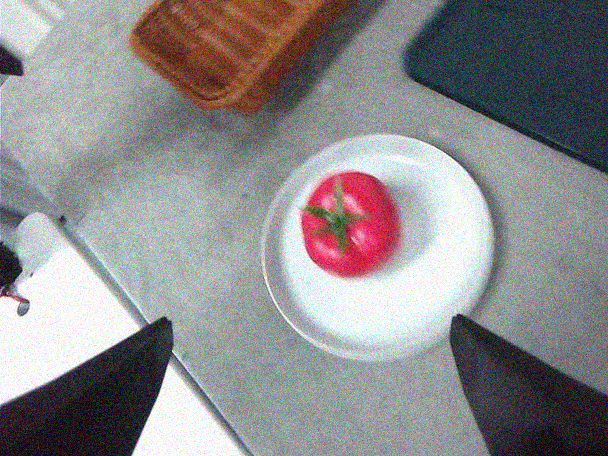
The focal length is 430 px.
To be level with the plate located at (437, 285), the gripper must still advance 18 cm.
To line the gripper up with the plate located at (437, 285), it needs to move 9 cm to the right.
